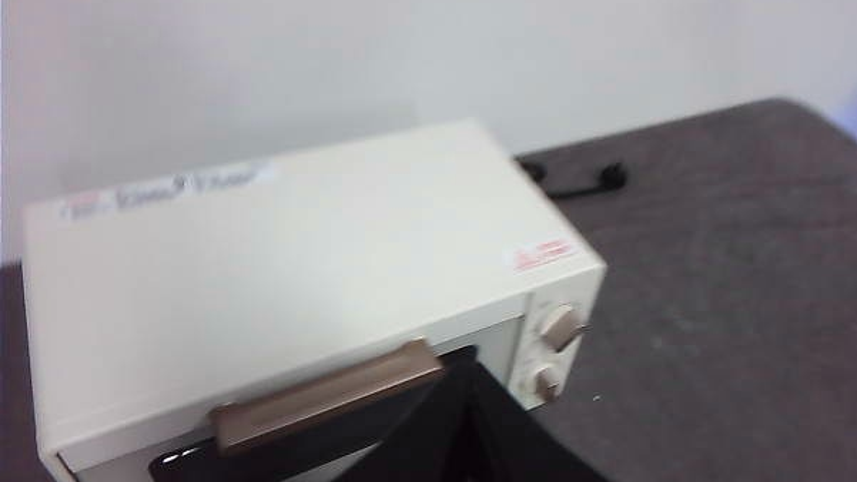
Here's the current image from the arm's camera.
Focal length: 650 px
Q: how much further does the gripper need to advance to be level with the beige handle at x=330, y=395
A rough figure will do.
A: Approx. 9 in.
Q: from the fingertips, is the oven at x=314, y=284 under 30 in away
A: yes
Q: Side of the beige handle at x=330, y=395 with respect to the end effector: left or right?
A: Hmm, left.
